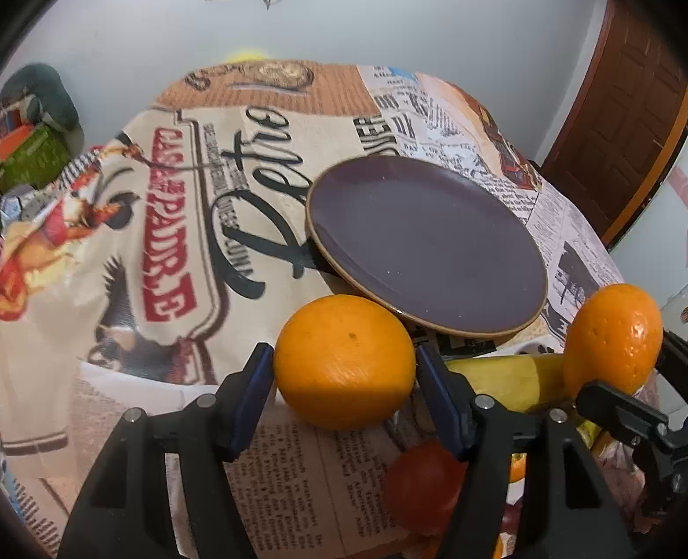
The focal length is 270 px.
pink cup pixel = not visible
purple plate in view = yes
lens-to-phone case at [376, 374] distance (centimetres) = no phone case visible
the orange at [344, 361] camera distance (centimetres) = 9.5
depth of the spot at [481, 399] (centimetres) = 7.2
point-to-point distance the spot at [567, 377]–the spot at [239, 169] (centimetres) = 29.0
